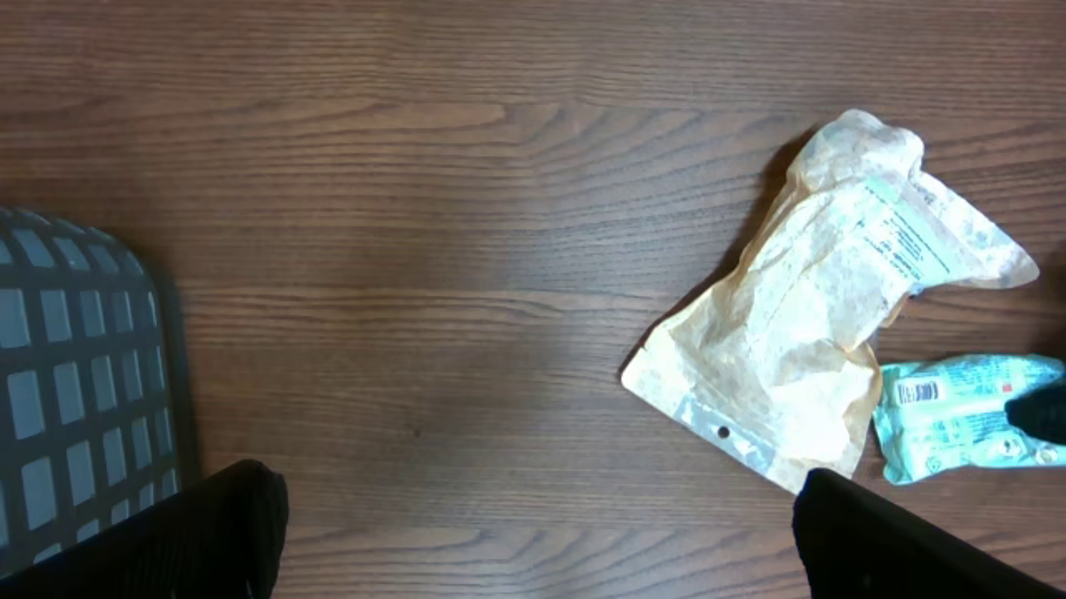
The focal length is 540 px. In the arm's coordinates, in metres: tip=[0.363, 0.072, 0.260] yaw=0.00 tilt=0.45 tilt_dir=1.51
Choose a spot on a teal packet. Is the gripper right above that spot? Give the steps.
Teal packet: at (945, 431)
Going straight down, the gripper lands at: (521, 346)
Offset right in the picture ≈ 0.273 m
Offset up in the picture ≈ -0.051 m
Picture right, in the arm's axes = (cos(yaw), sin(yaw)) = (cos(0.00), sin(0.00)) = (1.000, 0.000)
Picture up, in the arm's axes = (-sin(yaw), cos(yaw)) = (0.000, 1.000)
Move = offset right × picture right + offset up × picture up = 0.273 × (1.000, 0.000) + (-0.051) × (0.000, 1.000) = (0.273, -0.051) m
New position = tip + move = (0.363, 0.072) + (0.273, -0.051) = (0.636, 0.021) m
Length of the move = √(0.273² + (-0.051)²) = 0.278 m
Lined up (within 0.02 m)? 0.278 ≥ 0.02, so no
